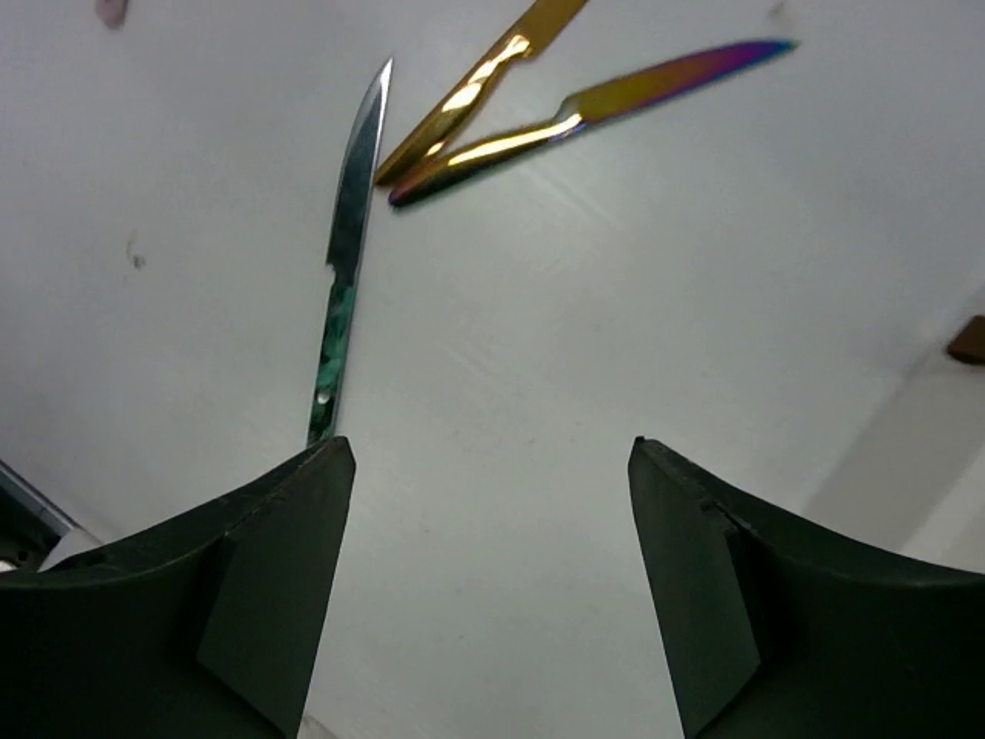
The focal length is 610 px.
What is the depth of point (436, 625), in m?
0.32
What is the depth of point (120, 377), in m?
0.33
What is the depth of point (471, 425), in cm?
31.4
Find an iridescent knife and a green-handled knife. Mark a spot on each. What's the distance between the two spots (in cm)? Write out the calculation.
Iridescent knife: at (644, 88), depth ≈ 30.1 cm
Green-handled knife: at (354, 196), depth ≈ 31.4 cm
Gap across the image ≈ 15.6 cm
Depth gap = 31.4 − 30.1 = 1.3 cm
Straight-line distance = √(gap across the image² + depth gap²) = √(15.6² + 1.3²) = 15.7 cm
